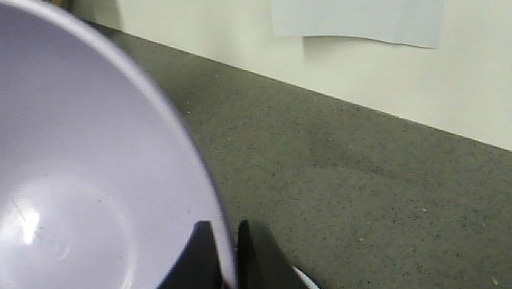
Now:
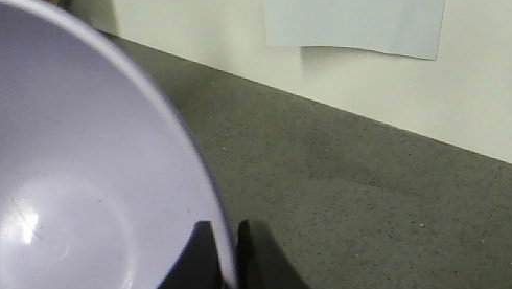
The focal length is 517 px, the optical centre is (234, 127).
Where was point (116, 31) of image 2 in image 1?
[119, 26]
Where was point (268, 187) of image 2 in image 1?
[273, 176]
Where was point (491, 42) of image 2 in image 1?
[491, 31]
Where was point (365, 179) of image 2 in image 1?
[368, 167]
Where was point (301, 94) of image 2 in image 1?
[304, 86]
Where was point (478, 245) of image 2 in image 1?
[479, 229]
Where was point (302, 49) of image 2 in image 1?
[304, 39]
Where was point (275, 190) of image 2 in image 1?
[280, 178]
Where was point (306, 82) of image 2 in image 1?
[309, 73]
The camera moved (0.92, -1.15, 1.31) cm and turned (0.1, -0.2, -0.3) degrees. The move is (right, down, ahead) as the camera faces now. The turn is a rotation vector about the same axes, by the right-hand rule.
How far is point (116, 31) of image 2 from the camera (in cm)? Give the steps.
In image 1: (119, 26)
Lens distortion: small
Without the rotation = (119, 26) rotated by (-0.1, 0.2, 0.3) degrees = (121, 26)
Shift in x = 121 - 116 = 5 px, too small to triangulate
Depth ≈ 100.4 cm
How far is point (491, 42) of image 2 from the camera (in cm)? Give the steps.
In image 1: (491, 31)
Lens distortion: small
Without the rotation = (491, 31) rotated by (-0.1, 0.2, 0.3) degrees = (494, 33)
Shift in y = 33 - 42 = -9 px, too small to triangulate
Depth ≈ 53.7 cm
